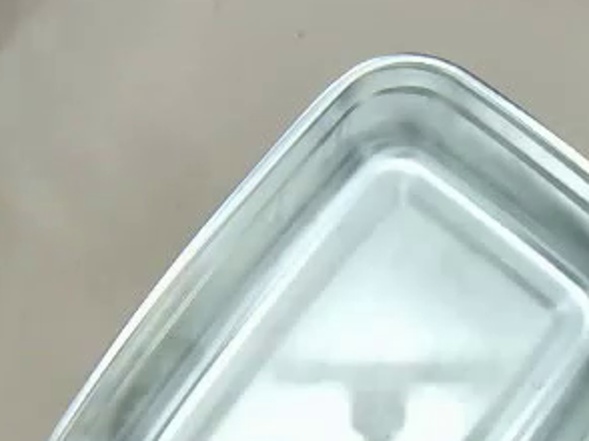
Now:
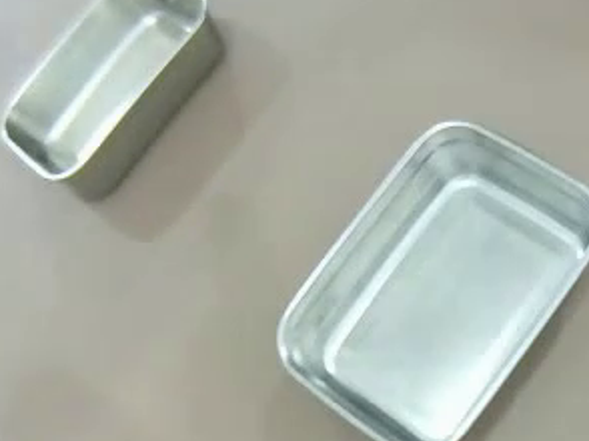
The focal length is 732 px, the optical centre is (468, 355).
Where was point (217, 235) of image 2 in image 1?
out of view
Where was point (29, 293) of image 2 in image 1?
out of view
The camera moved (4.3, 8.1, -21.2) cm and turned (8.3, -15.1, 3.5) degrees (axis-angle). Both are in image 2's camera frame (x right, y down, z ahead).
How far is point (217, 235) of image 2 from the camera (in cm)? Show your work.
In image 1: out of view, so can't triangulate
Depth ≈ 49.5 cm
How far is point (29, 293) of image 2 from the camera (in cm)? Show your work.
In image 1: out of view, so can't triangulate
Depth ≈ 51.3 cm
